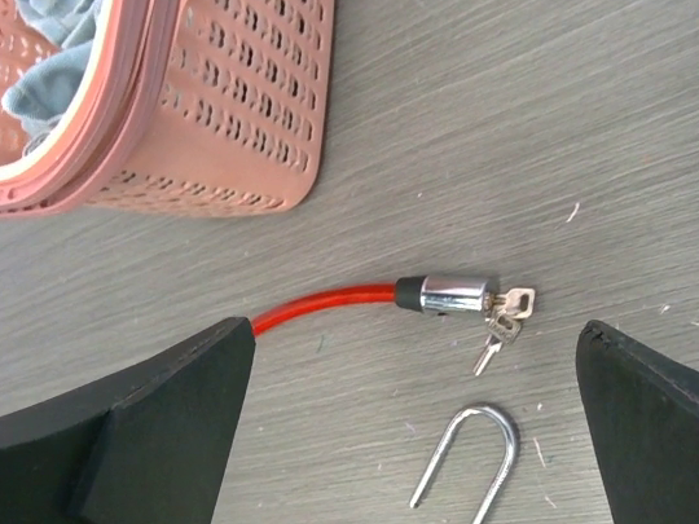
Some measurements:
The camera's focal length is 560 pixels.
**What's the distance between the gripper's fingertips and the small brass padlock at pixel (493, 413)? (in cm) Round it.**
19 cm

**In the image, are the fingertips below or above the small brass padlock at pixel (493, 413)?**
above

